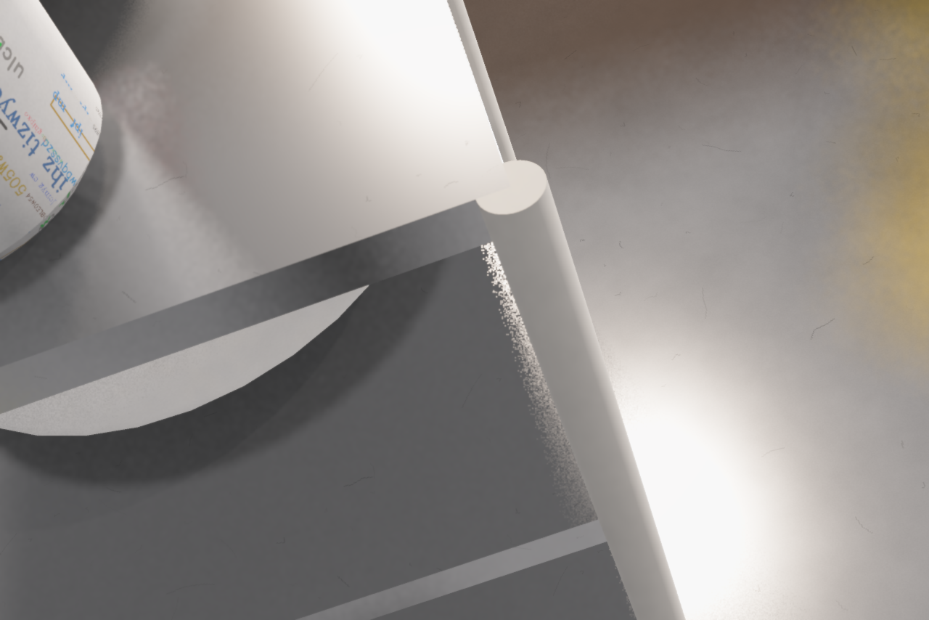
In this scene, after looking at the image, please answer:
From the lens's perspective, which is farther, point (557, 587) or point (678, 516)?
point (678, 516)

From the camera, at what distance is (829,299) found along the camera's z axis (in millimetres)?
733

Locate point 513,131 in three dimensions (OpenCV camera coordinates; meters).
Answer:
(0.036, -0.130, 0.901)

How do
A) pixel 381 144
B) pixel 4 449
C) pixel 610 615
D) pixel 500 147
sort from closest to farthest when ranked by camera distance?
1. pixel 381 144
2. pixel 4 449
3. pixel 610 615
4. pixel 500 147

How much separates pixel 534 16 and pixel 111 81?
2.283ft

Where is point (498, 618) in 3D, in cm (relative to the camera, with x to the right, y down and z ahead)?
(1.4, 12.4, 49.7)

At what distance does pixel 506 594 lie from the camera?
50.3cm

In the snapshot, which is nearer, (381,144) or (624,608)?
(381,144)

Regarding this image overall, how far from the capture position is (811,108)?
834 millimetres

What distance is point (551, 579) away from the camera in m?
0.501

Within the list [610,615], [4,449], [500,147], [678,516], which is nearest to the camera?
[4,449]

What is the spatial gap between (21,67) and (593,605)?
12.39 inches

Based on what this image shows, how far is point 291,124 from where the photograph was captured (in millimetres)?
289

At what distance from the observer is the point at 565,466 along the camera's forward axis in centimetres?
37.2

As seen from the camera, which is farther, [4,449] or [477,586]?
[477,586]

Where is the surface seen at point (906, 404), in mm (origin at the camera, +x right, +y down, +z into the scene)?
(242, 51, 676)

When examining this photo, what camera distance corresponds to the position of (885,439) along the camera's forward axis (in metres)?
0.666

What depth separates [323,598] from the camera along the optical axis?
36.6cm

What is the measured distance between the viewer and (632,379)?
28.97 inches

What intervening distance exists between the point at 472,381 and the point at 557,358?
0.377 feet

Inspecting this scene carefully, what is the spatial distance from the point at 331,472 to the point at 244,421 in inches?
1.66

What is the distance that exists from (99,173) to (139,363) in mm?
54

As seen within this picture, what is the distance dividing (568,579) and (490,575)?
13.9 cm
